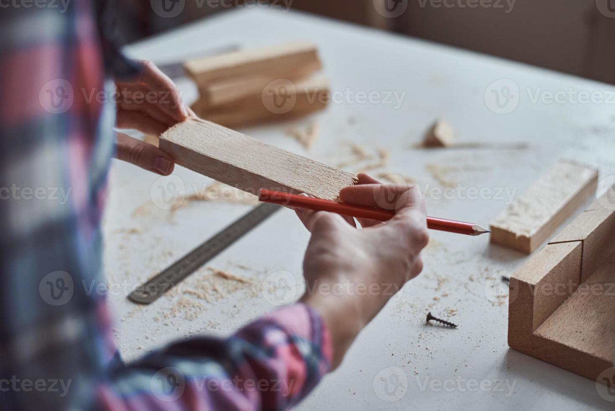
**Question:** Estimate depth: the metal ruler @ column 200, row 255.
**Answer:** 79.9 centimetres

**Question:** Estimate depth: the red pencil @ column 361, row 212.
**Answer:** 61.0 centimetres

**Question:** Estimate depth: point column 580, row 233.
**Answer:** 68.3 centimetres

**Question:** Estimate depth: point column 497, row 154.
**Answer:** 92.5 centimetres

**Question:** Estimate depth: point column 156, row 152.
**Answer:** 71.7 centimetres

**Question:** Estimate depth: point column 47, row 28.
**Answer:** 47.2 centimetres

